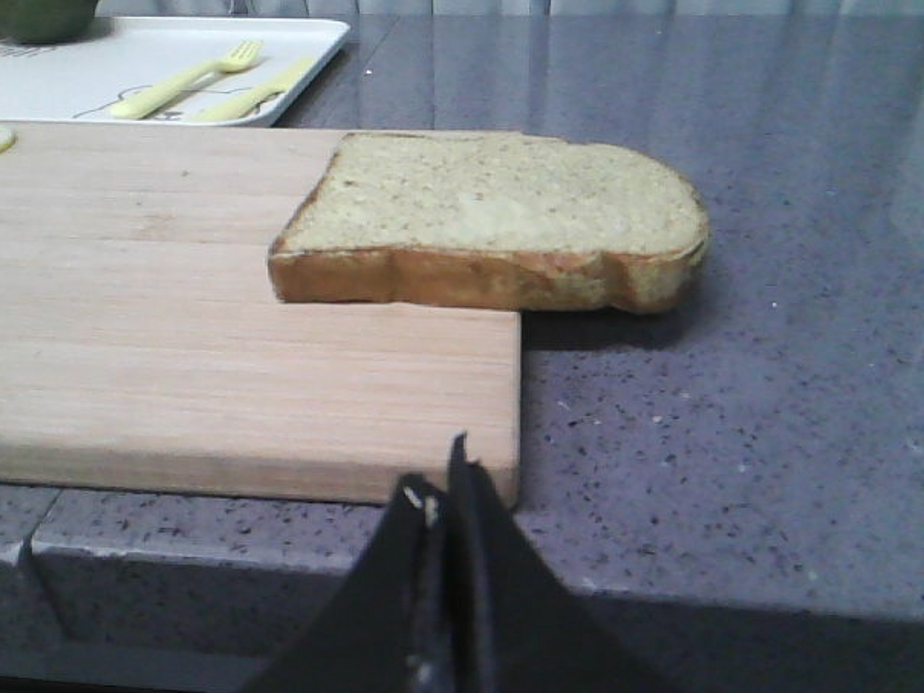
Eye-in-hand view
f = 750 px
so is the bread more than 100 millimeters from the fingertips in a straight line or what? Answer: yes
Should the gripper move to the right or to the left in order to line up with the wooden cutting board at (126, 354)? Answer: left
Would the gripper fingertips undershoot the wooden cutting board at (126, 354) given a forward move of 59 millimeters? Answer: yes
